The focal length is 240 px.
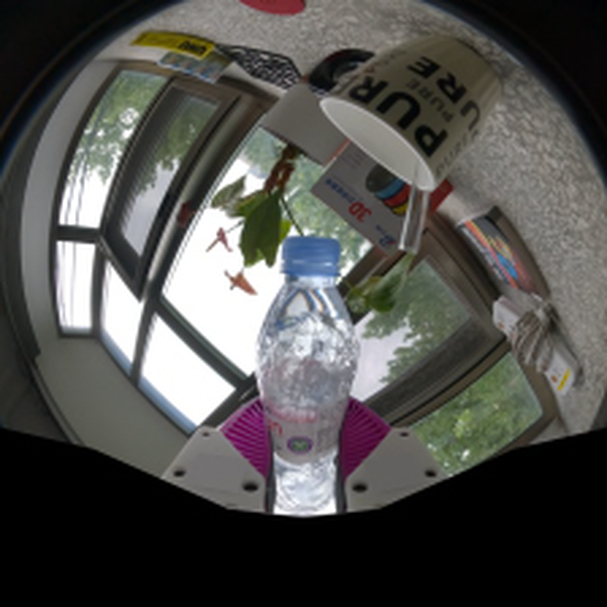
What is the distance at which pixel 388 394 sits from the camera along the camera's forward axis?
95.7cm

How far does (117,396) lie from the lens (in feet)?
4.719

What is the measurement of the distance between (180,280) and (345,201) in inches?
36.67

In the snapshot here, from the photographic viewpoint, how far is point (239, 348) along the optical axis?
1.089m

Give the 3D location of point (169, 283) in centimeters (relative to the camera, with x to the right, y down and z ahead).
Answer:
(-68.7, -10.0, 107.0)

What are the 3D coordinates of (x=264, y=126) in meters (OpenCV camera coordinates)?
(-0.072, -0.321, 0.336)

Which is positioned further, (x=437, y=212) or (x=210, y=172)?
(x=210, y=172)

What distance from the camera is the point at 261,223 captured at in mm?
433

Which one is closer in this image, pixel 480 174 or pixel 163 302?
pixel 480 174

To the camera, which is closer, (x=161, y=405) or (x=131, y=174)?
(x=131, y=174)

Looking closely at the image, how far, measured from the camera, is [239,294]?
97.5cm

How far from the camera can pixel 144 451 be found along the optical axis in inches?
50.99

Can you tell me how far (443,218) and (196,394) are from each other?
5.286ft

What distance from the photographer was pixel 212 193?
0.839m

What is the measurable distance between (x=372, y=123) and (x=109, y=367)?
2.425 m

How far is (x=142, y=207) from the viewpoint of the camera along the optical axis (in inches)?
35.51

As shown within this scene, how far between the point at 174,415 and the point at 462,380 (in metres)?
2.004

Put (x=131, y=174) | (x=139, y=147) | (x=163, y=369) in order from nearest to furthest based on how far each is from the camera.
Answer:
(x=139, y=147)
(x=131, y=174)
(x=163, y=369)

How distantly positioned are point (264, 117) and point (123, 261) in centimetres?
112.9

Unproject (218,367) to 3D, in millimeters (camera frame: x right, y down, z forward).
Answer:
(-448, 337, 1152)

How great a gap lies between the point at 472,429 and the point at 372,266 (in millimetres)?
820

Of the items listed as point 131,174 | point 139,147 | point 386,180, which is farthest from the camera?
point 131,174

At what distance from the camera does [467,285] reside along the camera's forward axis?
0.636 m
